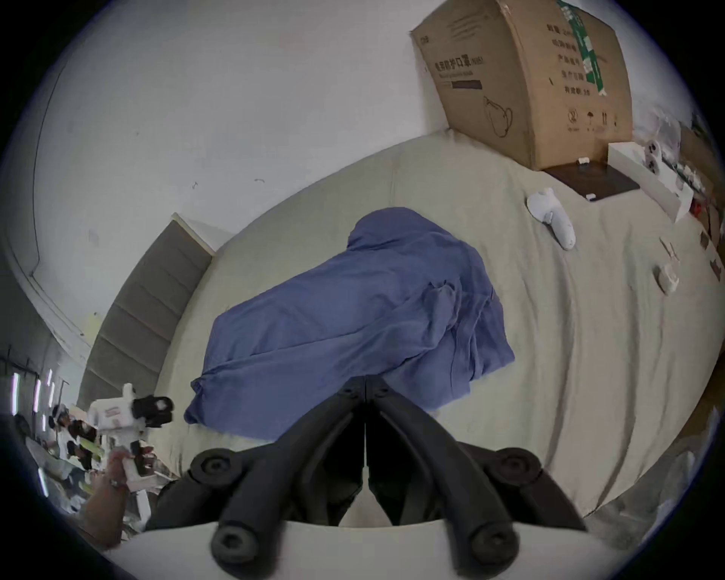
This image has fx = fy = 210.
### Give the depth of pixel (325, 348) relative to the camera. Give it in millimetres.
315

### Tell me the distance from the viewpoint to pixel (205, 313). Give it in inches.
25.5

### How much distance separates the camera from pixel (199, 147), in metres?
0.697

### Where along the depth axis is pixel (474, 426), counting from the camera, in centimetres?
17.4

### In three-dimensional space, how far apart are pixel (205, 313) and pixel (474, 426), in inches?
33.1

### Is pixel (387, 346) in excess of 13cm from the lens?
yes

